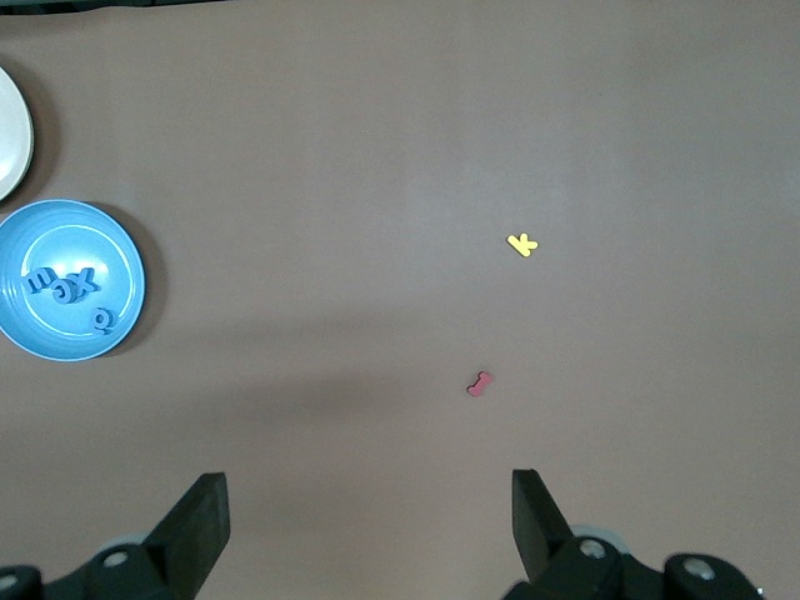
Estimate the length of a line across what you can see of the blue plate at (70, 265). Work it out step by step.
Real size: about 19.6 cm
Edges: (72, 200), (72, 360)
Apparent size = 360 - 200 = 160 px
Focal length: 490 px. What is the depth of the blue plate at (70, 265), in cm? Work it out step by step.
Depth = focal length * real size / apparent size = 490 * 19.6 / 160 = 60.0 cm
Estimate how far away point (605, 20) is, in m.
0.576
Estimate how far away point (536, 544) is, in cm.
12.0
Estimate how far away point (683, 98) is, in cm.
58.3
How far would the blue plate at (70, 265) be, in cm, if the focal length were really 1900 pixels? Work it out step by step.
Depth = focal length * real size / apparent size = 1900 * 19.6 / 160 = 232.8 cm
